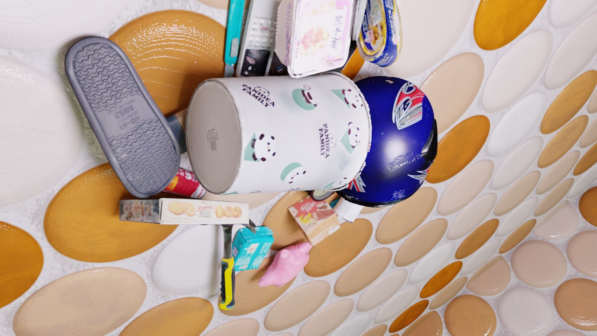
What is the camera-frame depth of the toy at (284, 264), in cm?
123.5
